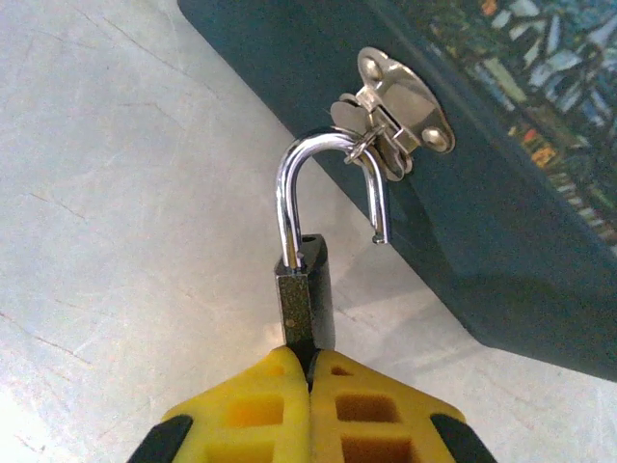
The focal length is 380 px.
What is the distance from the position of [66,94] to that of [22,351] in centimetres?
7.8

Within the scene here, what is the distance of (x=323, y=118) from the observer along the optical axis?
9.8 centimetres

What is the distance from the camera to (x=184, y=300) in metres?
0.116

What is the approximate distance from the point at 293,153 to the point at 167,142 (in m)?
0.057

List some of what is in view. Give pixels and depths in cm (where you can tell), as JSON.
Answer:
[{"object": "padlock", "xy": [306, 285], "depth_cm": 8.7}, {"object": "hasp", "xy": [396, 96], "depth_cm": 6.6}, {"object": "tin", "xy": [501, 222]}]

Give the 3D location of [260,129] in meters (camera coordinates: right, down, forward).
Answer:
(-0.014, -0.034, 0.126)

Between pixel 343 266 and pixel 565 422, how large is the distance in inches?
3.81

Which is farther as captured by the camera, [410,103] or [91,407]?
[91,407]

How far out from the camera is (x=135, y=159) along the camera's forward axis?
4.65 inches

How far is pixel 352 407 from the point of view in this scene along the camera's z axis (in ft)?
0.236

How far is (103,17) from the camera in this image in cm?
12.1

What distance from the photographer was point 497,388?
130mm

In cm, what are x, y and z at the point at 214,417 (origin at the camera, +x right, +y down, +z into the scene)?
(-1.5, 3.1, 6.3)

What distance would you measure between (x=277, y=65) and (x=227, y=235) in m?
0.053

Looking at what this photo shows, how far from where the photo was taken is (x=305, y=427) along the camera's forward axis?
6.0 centimetres

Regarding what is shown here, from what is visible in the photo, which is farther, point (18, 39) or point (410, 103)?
point (18, 39)

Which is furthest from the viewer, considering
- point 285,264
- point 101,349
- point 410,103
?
point 101,349

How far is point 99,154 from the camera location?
0.382 ft
